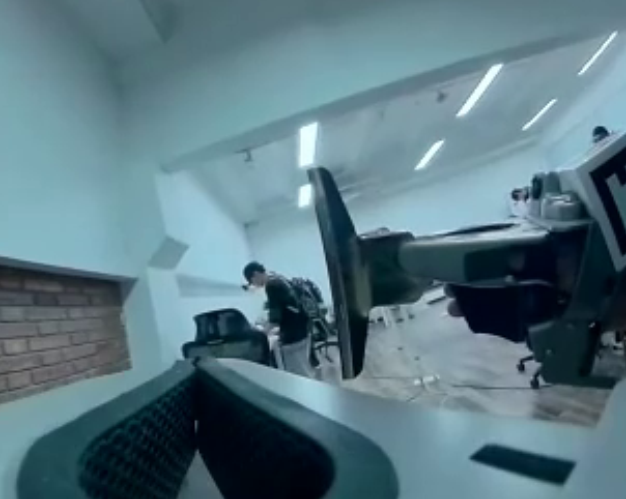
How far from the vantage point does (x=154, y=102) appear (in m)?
1.79

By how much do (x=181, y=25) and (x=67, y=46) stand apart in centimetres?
97.5

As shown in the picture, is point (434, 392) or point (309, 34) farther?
point (434, 392)

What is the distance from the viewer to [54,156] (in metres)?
0.97

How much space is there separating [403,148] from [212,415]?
223.19 inches

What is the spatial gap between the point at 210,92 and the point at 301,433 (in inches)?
84.85

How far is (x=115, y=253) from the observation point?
1.35 m

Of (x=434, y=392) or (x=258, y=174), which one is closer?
(x=434, y=392)

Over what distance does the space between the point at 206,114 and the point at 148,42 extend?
32.78 inches

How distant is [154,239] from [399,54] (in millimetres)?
1950

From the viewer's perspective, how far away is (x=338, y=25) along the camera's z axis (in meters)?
1.94

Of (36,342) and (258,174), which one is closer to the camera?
(36,342)

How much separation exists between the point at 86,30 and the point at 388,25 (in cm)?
211.1

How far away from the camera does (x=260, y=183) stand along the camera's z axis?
15.185 ft

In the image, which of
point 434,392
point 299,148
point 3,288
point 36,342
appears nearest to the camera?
point 3,288

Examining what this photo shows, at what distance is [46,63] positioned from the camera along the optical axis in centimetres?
96.4

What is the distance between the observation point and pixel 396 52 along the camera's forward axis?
1941 millimetres

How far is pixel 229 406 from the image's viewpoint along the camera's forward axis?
92 millimetres

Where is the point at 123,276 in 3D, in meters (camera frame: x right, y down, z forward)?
(-0.943, 0.166, 1.403)

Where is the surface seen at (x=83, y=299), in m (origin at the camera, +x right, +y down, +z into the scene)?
(-1.019, 0.270, 1.181)

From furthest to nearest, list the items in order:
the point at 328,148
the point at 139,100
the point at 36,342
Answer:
the point at 328,148 > the point at 139,100 > the point at 36,342

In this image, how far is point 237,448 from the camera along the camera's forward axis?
0.284 feet

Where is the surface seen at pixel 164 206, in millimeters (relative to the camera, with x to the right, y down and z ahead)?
(-855, -250, 1690)
